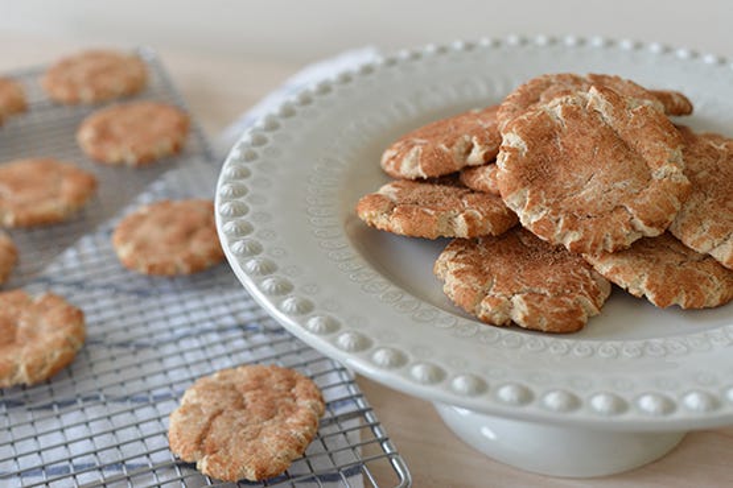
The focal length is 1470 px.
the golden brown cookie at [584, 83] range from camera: 60.9 centimeters
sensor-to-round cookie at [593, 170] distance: 55.3 centimeters
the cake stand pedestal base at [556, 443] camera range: 58.5 centimeters
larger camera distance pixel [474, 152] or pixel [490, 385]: Pixel [474, 152]
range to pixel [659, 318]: 55.5 centimeters
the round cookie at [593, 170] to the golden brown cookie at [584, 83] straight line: 6.8 centimeters
